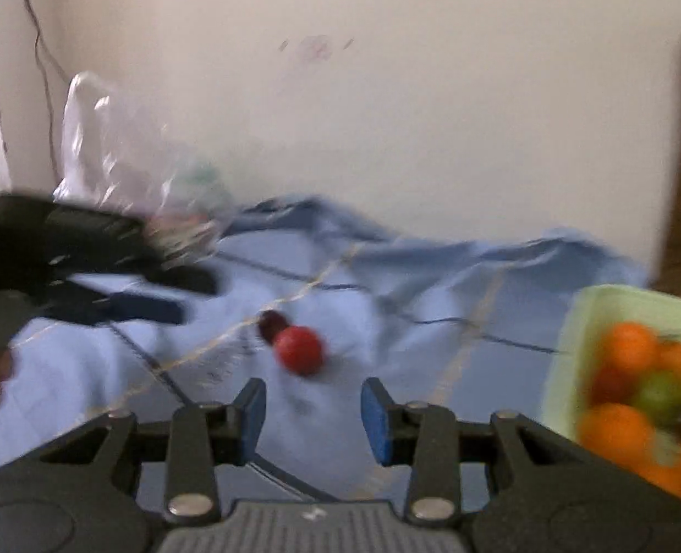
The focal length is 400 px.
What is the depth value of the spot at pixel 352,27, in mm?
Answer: 340 mm
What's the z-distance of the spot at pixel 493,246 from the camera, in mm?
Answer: 362 mm
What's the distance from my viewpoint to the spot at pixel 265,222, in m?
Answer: 0.454 m
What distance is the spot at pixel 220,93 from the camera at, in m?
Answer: 0.443 m
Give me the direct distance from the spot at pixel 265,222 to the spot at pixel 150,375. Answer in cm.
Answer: 25.3 cm
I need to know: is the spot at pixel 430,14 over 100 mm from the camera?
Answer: Yes
